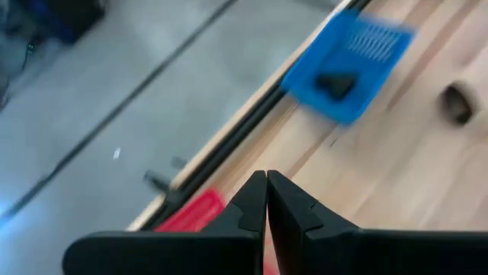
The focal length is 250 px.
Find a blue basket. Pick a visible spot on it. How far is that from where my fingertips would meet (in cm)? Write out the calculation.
Where the fingertips would meet: at (268, 182), depth ≈ 11.0 cm
Blue basket: at (358, 46), depth ≈ 38.4 cm
Forward = object depth - fingertip depth = 38.4 - 11.0 = 27.4 cm
Right of the fingertips ≈ 16.7 cm
Down from the fingertips ≈ -16.4 cm
Total distance = sqrt(forward^2 + right^2 + down^2) = sqrt(27.4^2 + 16.7^2 + (-16.4)^2) = 36.0 cm
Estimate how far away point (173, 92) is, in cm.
166.0
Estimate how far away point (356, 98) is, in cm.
36.0
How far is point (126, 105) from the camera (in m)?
1.725
